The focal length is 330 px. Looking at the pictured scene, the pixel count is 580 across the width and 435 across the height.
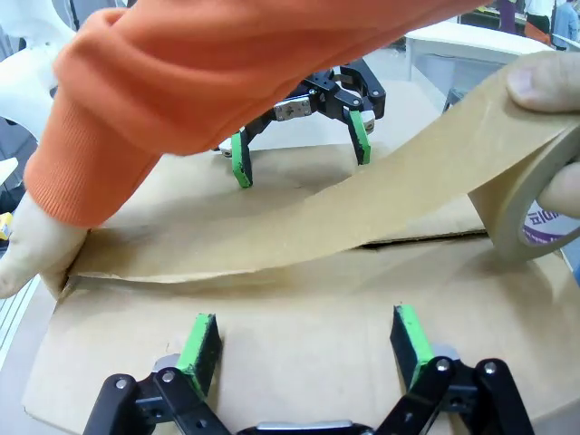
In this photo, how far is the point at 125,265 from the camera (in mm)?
197

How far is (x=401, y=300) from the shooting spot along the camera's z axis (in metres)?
0.144

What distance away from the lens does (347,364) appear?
12.4 centimetres

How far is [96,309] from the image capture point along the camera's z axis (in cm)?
16.4

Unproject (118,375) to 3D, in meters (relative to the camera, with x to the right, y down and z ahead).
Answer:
(-0.054, 0.048, 0.091)

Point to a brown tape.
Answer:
[308, 213]

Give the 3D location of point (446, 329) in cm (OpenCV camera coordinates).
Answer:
(7.1, 4.4, 12.9)

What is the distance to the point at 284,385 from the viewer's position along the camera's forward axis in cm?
12.0

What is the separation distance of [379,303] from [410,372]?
0.146 ft

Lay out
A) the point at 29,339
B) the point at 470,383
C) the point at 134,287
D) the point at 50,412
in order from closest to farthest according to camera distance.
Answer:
the point at 470,383
the point at 50,412
the point at 134,287
the point at 29,339

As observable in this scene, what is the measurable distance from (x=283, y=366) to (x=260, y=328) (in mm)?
22

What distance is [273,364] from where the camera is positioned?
128mm

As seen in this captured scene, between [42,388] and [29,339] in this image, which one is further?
[29,339]

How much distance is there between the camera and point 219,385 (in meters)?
0.122

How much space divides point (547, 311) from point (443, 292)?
0.193 ft

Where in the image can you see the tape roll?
[532,206]

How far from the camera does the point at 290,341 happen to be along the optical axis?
0.446ft

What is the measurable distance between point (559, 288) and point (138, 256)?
253 mm

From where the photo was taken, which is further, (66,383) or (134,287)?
(134,287)
